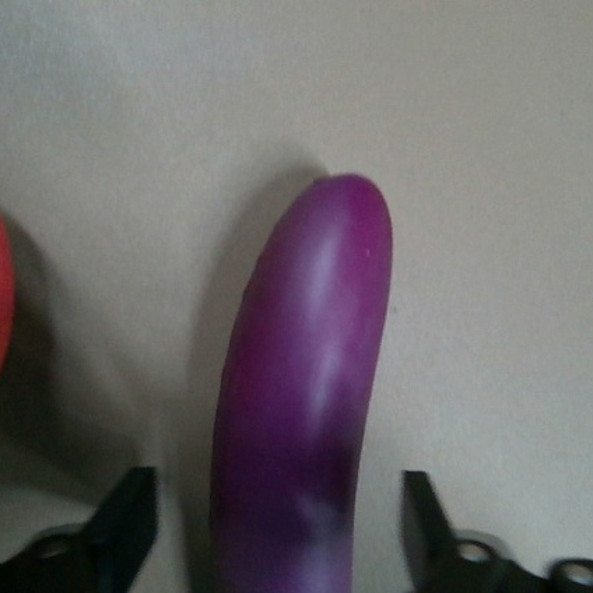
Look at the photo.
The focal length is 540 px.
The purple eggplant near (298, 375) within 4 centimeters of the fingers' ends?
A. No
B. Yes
A. No
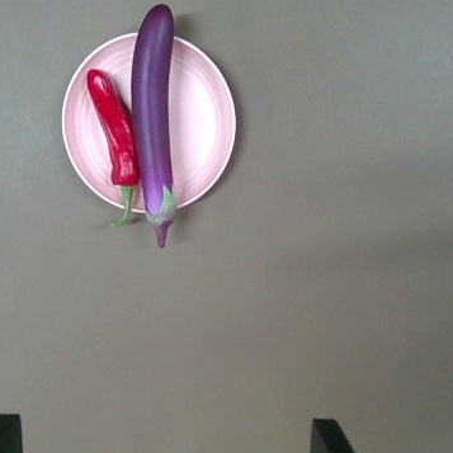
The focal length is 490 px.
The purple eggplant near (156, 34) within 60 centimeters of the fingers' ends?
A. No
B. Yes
B. Yes
